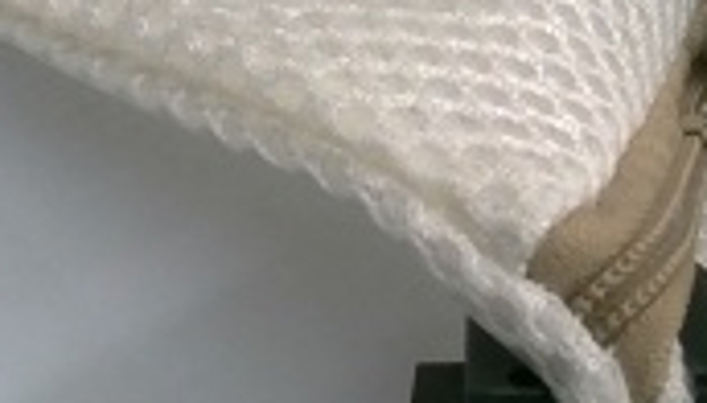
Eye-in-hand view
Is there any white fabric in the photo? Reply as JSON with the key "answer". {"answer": "yes"}
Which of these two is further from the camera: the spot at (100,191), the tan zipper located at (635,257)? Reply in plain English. The spot at (100,191) is further away.
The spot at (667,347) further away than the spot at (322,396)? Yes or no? No.
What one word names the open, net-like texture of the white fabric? Mesh
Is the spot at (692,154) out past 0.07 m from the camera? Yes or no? Yes.
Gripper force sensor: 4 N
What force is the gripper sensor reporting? The gripper force sensor reports 4 N.
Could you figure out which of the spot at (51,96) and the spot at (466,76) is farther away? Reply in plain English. The spot at (51,96) is further away.
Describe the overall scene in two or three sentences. A close-up shows white mesh fabric with a thick stitched edge running diagonally across the view, and a tan zipper along its right side. Behind it is a smooth, plain grey surface. Some dark, blocky shapes show near the bottom right.
